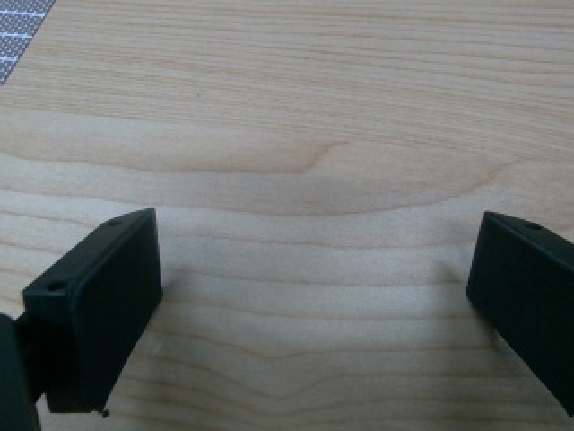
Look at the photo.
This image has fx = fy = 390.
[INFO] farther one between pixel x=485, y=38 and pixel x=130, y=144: Pixel x=485, y=38
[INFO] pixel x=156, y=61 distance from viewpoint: 16.0 cm
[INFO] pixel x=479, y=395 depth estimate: 10.5 cm
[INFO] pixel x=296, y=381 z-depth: 10.6 cm
